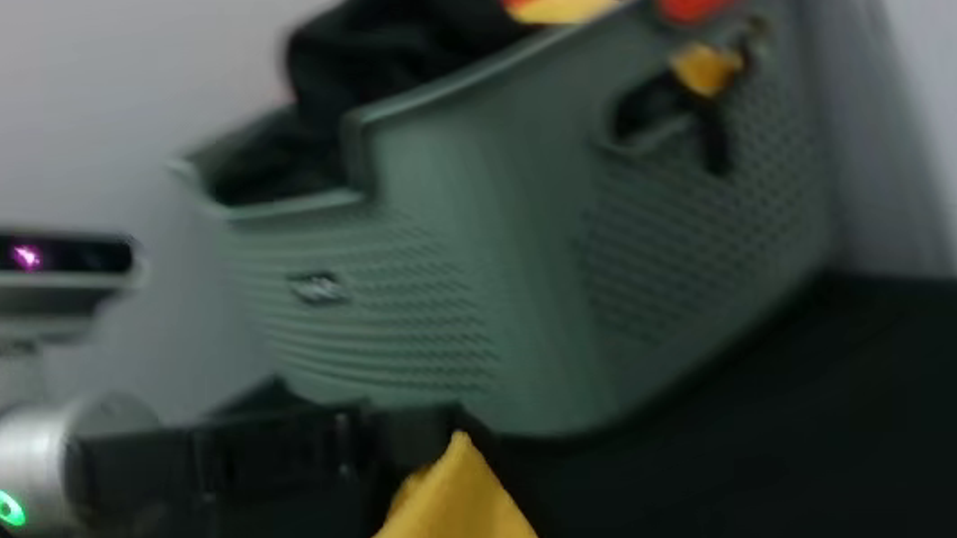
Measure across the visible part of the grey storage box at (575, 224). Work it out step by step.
Physical span ≈ 35.8 cm
Edge pixels: (263, 331), (818, 143)
Span in pixels = sqrt((818 - 263)^2 + (331 - 143)^2) = 586 px
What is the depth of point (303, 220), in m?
0.592
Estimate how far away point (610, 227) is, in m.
0.515
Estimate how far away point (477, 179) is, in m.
0.487
